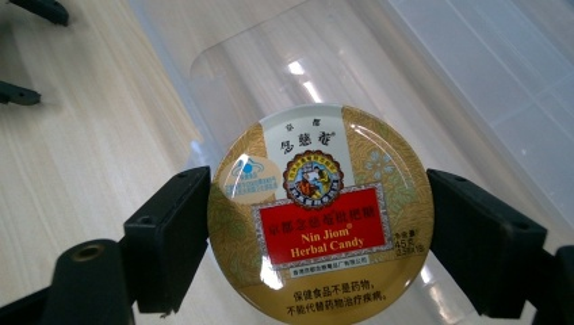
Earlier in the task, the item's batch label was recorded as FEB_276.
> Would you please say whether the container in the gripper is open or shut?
It is shut.
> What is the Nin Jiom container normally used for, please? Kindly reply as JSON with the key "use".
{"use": "holding herbal candy"}
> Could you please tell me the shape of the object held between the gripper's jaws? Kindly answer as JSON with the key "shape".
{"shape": "round"}
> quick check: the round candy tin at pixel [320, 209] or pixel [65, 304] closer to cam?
Pixel [65, 304]
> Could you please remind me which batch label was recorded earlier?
FEB_276
